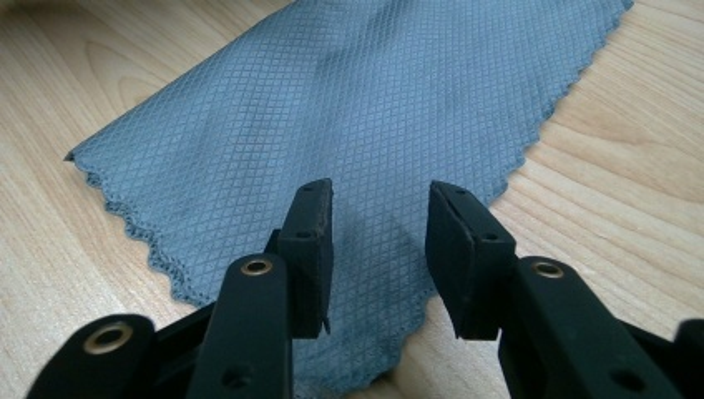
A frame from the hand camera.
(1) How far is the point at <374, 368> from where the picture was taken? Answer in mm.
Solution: Depth: 98 mm.
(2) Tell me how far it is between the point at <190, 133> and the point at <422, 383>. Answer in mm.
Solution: That's roughly 114 mm.
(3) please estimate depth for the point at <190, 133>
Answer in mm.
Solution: Close to 133 mm.
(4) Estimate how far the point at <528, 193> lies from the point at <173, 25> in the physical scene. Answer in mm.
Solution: Estimated: 170 mm.
